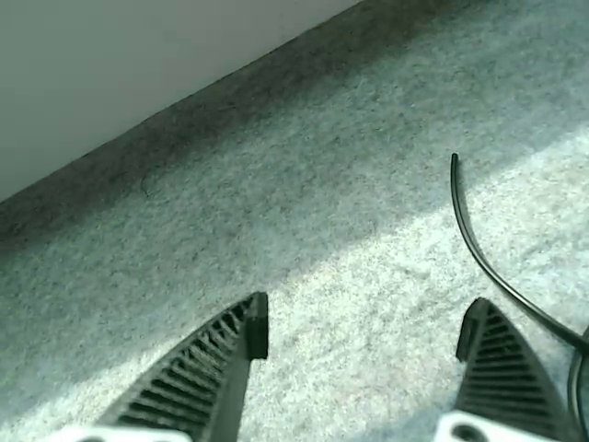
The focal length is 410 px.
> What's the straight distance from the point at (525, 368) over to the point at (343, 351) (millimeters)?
105 mm
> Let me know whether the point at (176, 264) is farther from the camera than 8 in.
yes
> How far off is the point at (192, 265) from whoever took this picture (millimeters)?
255 mm
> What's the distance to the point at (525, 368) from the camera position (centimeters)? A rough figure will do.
9 cm
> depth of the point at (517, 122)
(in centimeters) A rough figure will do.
22 cm
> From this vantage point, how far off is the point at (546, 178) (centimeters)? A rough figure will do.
20 cm
